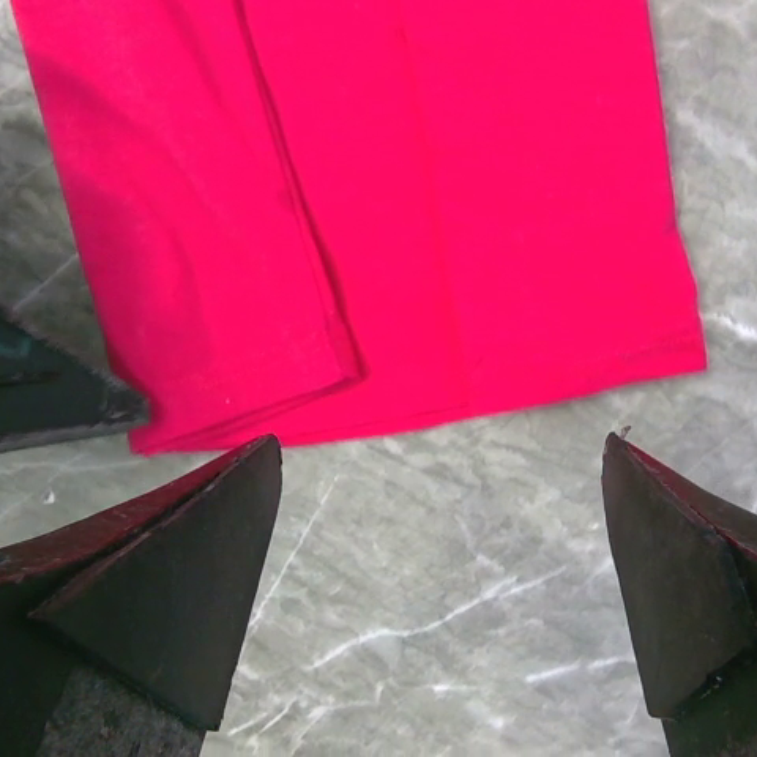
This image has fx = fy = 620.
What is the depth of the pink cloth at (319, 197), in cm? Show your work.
Physical size ≈ 25.2 cm
Edge pixels: (76, 236), (664, 144)
Size in pixels = √((664 − 76)² + (236 − 144)²) = 595 px
Distance from the camera = focal length × physical size ÷ size in pixels = 620 × 25.2 ÷ 595 = 26.3 cm
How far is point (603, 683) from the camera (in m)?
0.281
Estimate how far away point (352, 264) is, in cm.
26.2
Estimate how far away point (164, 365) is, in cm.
27.3
